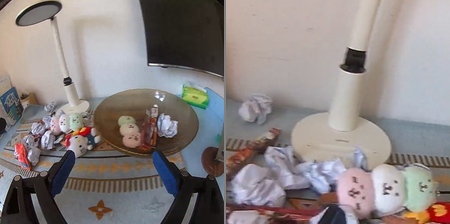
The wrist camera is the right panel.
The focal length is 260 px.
**Depth estimate for the white desk lamp at column 348, row 121, please. (in centimetres) No need to be exact.**
approximately 42 centimetres

**Tell which is farther away: the surface at column 356, row 74 or the surface at column 371, row 117.**
the surface at column 371, row 117

**how far is it the white desk lamp at column 348, row 121 to the surface at column 371, row 117
(in centimetres) No need to be exact.**
approximately 10 centimetres

